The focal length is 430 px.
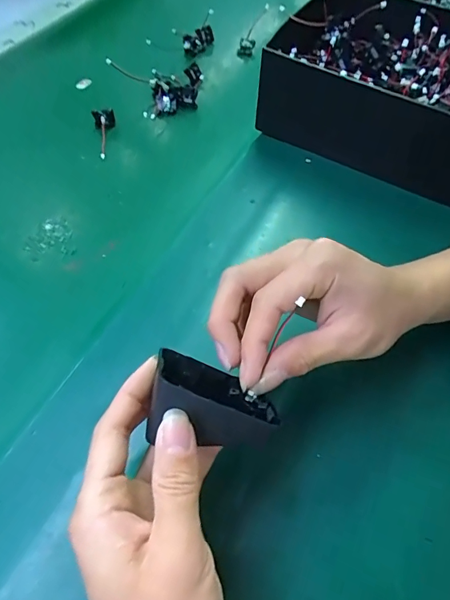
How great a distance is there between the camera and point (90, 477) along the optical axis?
7.65 inches

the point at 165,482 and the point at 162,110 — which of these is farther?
the point at 162,110

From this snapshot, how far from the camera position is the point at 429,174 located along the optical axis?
1.438ft

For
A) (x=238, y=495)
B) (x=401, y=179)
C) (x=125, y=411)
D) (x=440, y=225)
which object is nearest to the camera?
(x=125, y=411)

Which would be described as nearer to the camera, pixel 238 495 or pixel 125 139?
pixel 238 495

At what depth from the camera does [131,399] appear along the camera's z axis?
8.72 inches

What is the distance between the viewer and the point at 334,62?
16.37 inches

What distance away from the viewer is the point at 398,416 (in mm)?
304

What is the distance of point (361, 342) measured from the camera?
0.764 ft

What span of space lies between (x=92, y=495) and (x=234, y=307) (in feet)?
0.370

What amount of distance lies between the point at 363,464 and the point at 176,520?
0.538 ft

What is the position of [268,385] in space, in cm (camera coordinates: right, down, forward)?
(2.3, 4.5, 22.3)

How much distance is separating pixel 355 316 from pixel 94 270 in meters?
0.240

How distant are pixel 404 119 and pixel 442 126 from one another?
1.26 inches

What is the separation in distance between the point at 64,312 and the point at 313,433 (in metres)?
0.224

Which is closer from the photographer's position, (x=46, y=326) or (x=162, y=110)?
(x=46, y=326)

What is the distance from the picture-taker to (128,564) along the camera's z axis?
17.3 cm

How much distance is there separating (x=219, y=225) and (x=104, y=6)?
23.88 inches

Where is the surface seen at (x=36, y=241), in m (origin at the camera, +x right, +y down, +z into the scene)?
(-0.176, -0.055, 0.397)

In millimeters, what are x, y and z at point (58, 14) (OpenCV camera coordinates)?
(-267, -459, 683)

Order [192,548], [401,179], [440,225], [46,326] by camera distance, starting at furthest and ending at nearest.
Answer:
1. [401,179]
2. [440,225]
3. [46,326]
4. [192,548]

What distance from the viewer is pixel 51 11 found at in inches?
26.91

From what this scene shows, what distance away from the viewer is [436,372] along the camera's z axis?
1.013 ft
